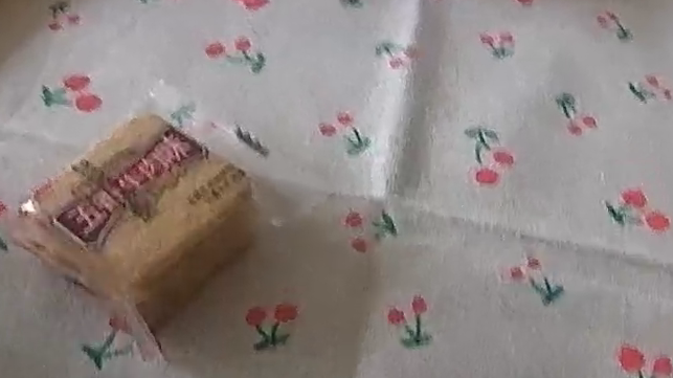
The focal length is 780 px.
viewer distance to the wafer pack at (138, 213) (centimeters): 15.6
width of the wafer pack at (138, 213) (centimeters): 3.9
